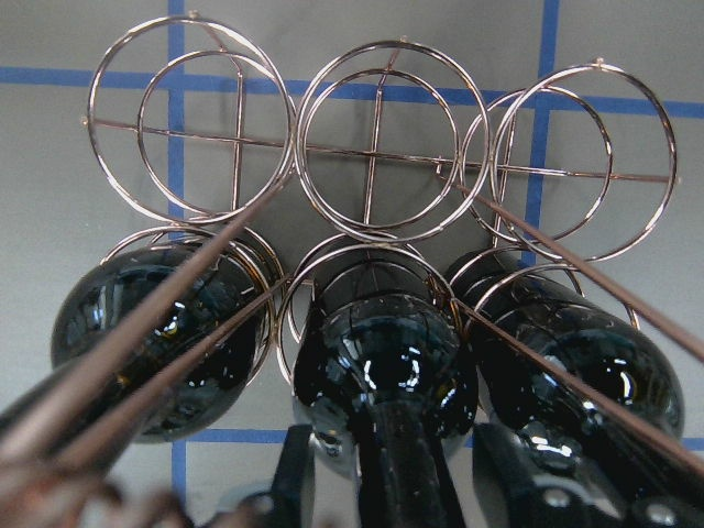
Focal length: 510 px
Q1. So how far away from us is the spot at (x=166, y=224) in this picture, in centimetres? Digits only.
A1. 32.3

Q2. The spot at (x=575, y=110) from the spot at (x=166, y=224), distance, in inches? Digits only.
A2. 10.8

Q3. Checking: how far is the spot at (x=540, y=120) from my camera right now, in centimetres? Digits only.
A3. 33.3

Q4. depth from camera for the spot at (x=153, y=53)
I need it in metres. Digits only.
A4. 0.318

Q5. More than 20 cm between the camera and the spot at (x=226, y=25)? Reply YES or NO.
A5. YES.

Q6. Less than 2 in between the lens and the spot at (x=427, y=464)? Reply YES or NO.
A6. NO.

